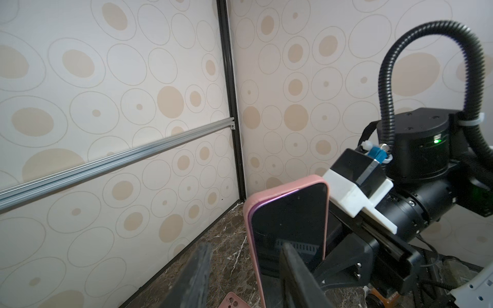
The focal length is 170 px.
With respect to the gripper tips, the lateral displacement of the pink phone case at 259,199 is 1.2 centimetres right.
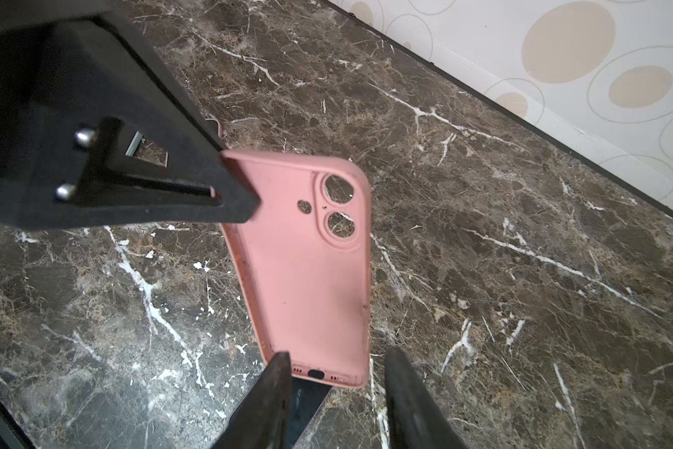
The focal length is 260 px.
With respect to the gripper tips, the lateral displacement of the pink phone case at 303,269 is 1.7 centimetres left.
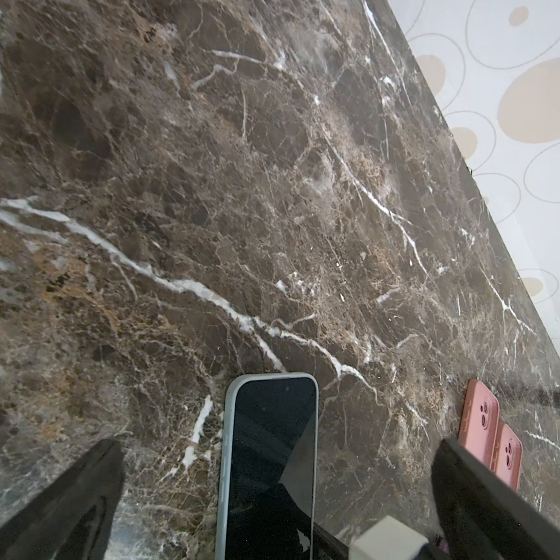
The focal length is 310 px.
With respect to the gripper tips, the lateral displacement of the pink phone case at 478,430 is 26.8 centimetres right.
